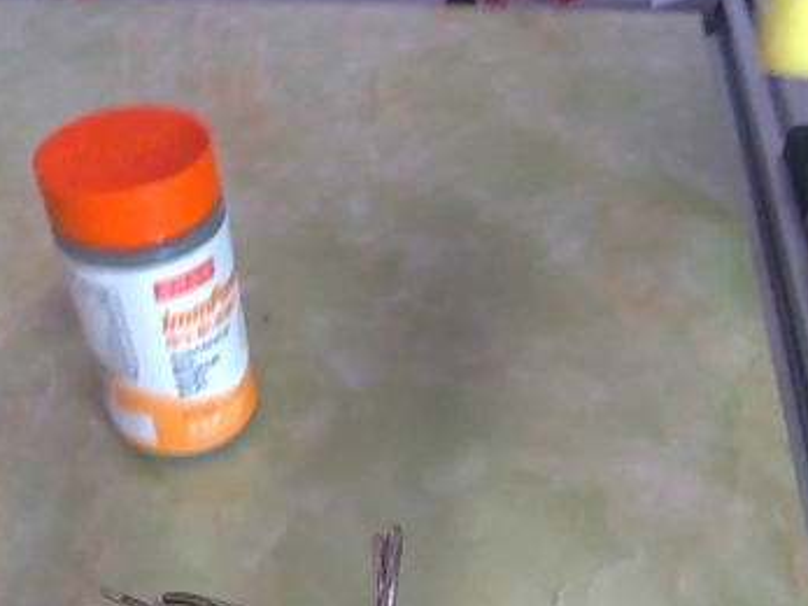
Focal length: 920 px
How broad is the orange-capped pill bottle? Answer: ~4.8 cm
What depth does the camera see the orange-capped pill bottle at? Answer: ~25.0 cm
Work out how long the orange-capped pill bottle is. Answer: ~11.3 cm
